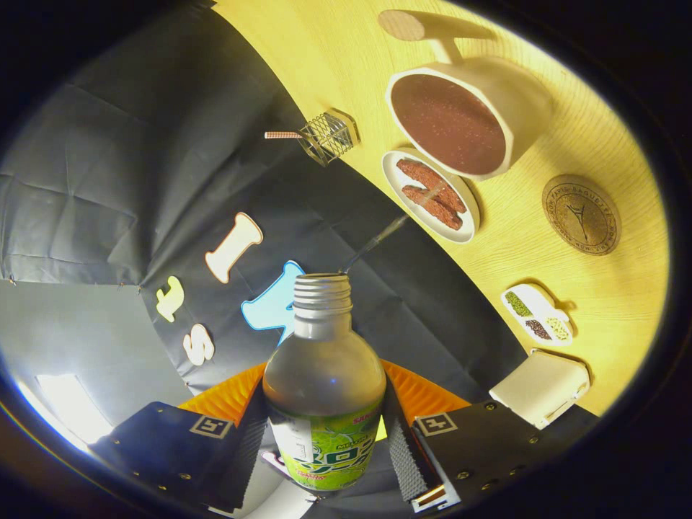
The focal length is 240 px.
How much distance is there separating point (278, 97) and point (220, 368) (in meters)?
1.19

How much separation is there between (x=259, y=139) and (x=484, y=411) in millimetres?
989

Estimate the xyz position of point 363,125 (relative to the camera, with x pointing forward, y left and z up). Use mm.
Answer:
(327, -34, 251)

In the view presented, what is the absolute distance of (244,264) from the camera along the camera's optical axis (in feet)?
2.47

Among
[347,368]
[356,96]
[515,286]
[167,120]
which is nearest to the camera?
[347,368]

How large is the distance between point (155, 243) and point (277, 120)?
880 mm

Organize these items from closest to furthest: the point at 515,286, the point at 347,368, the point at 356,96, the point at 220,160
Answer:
the point at 347,368
the point at 356,96
the point at 515,286
the point at 220,160

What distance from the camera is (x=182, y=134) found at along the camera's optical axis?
580mm

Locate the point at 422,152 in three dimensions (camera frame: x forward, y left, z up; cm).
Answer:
(11.8, -4.5, 7.0)

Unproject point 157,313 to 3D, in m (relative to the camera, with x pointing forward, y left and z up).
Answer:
(0.940, 1.002, -0.323)

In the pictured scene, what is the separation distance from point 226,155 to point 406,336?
940 millimetres

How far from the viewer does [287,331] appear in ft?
2.16

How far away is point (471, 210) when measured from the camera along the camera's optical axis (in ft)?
0.82

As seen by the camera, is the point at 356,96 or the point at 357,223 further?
the point at 357,223

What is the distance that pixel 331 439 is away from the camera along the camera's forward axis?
0.272 ft

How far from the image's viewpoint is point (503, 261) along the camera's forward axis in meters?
0.29

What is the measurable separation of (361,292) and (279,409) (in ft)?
1.73

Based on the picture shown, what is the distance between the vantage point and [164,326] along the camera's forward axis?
0.91 meters

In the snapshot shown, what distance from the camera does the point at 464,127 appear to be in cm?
11.1

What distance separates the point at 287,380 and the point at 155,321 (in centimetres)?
136.8

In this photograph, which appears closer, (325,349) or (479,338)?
(325,349)

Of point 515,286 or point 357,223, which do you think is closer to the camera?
point 515,286

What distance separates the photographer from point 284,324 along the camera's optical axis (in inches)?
26.24
